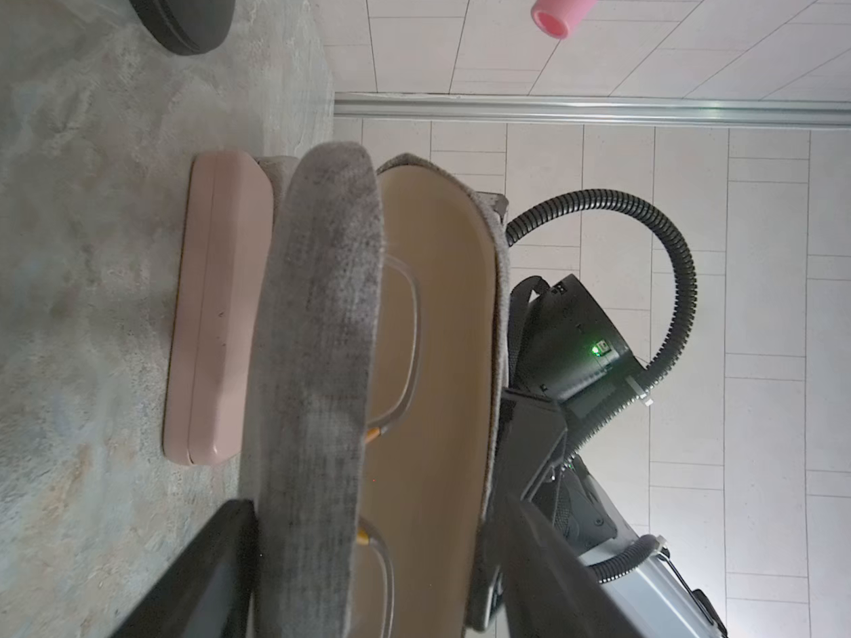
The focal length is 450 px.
[request] Can you tell me the distance from the gripper's fingers to the plain pink case seen at (230, 193)?
a: 32.5 centimetres
b: 18.6 centimetres
[reply] b
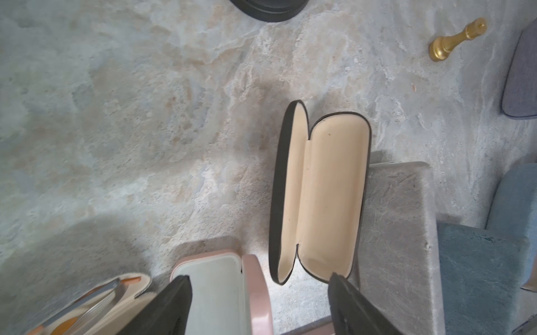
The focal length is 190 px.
[request] Can you tell me the distance from the gripper's fingers to the case seen at (323, 156)?
a: 8.9 centimetres
b: 5.3 centimetres
c: 25.1 centimetres
d: 15.0 centimetres
[reply] d
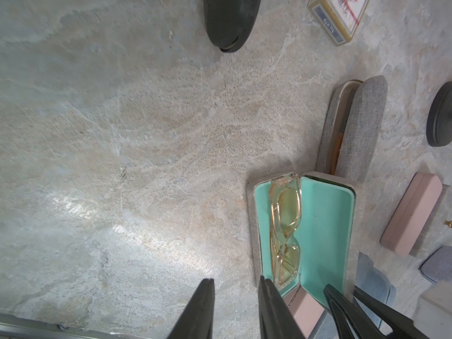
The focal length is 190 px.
[request] Can you tell me the distance from the gripper's fingers to the pink case seen at (423, 192)?
a: 164.3 centimetres
b: 85.7 centimetres
c: 314.7 centimetres
d: 44.8 centimetres
[reply] d
